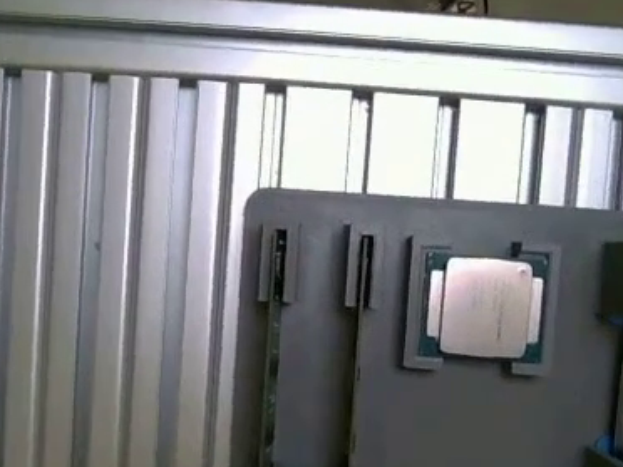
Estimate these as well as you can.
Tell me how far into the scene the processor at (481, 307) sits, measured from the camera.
284 millimeters
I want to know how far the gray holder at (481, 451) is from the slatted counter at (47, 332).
206 millimeters
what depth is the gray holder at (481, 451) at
294 millimeters
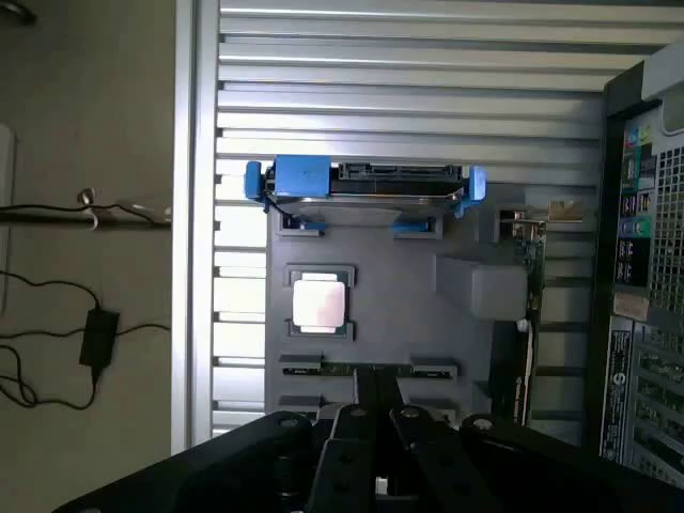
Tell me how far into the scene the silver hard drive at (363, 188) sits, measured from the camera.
206 millimeters
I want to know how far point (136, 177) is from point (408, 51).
1124 millimeters
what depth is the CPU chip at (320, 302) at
343 millimeters
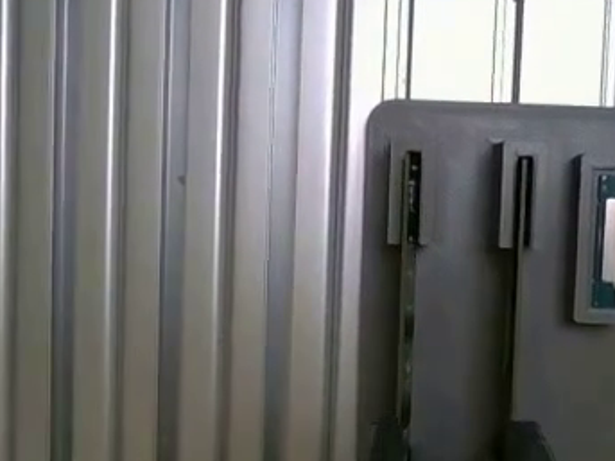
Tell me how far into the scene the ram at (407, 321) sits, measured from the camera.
241 millimeters
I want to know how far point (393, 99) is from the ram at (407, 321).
78 millimeters
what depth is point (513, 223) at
224 millimeters
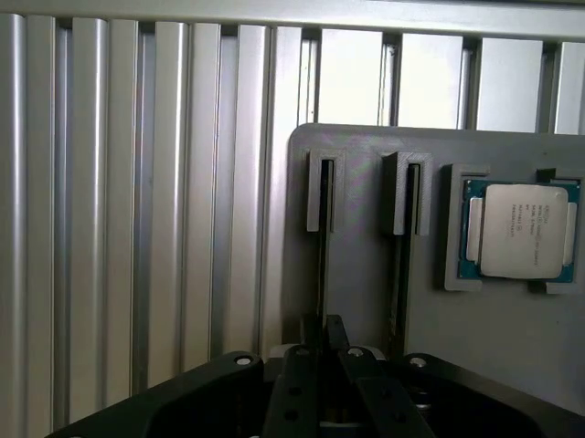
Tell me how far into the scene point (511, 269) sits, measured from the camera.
159 millimeters
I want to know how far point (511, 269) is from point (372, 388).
110 millimeters
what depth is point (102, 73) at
176 millimeters
